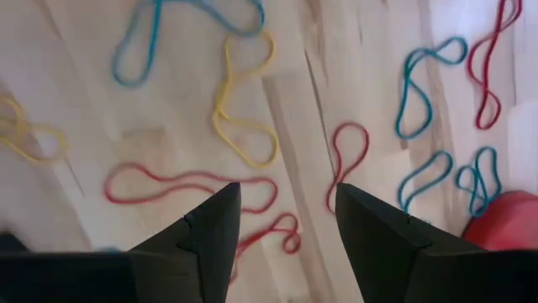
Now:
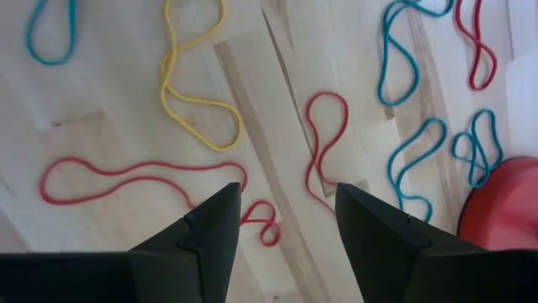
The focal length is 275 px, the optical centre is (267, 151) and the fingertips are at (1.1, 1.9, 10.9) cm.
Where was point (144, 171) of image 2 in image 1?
[191, 180]
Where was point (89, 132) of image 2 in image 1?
[151, 144]
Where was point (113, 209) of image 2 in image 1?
[162, 211]
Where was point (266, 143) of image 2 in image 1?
[297, 164]
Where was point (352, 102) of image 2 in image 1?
[373, 133]
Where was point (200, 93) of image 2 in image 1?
[246, 118]
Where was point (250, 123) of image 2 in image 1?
[285, 146]
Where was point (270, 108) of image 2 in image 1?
[303, 133]
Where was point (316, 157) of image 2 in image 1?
[338, 178]
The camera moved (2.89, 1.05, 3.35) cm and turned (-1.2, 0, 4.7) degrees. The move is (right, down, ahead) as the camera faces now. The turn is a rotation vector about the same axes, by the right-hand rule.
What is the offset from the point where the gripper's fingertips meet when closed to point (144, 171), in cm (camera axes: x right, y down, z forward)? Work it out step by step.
Same point in image 1: (191, 180)
Lens distortion: small
Without the rotation = (191, 180) rotated by (1.2, 0, -4.7) degrees = (194, 180)
Parallax in x = 194 - 144 = 50 px
Pixels from centre = 194 - 267 = -73 px
Depth = (focal length * move right - pixels from centre * move ahead) / parallax = (275 * 2.89 - (-73) * 3.35) / 50 = (794.75 - (-244.55)) / 50 = 1039.3 / 50 = 20.8 cm
Right of the camera = (x - centre x) * depth / focal length = (144 - 267) * 20.8 / 275 = -9.3 cm
Down from the camera = (y - centre y) * depth / focal length = (171 - 151) * 20.8 / 275 = 1.5 cm
Offset = (right, down, depth) - fingertips = (-9.3, 1.5, 20.8) - (1.1, 1.9, 10.9) = (-10.4, -0.4, 9.9) cm
If I closed now, would that point be between the fingertips? no
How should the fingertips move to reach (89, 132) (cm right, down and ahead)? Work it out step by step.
Same point in image 1: (151, 144)
Lens distortion: small
Without the rotation = (151, 144) rotated by (1.2, 0, -4.7) degrees = (151, 148)
Parallax in x = 151 - 89 = 62 px
Pixels from centre = 151 - 267 = -116 px
Depth = (focal length * move right - pixels from centre * move ahead) / parallax = (275 * 2.89 - (-116) * 3.35) / 62 = (794.75 - (-388.6)) / 62 = 1183.35 / 62 = 19.1 cm
Right of the camera = (x - centre x) * depth / focal length = (89 - 267) * 19.1 / 275 = -12.4 cm
Down from the camera = (y - centre y) * depth / focal length = (132 - 151) * 19.1 / 275 = -1.3 cm
Offset = (right, down, depth) - fingertips = (-12.4, -1.3, 19.1) - (1.1, 1.9, 10.9) = (-13.5, -3.2, 8.2) cm
If I closed now, would that point be between the fingertips? no
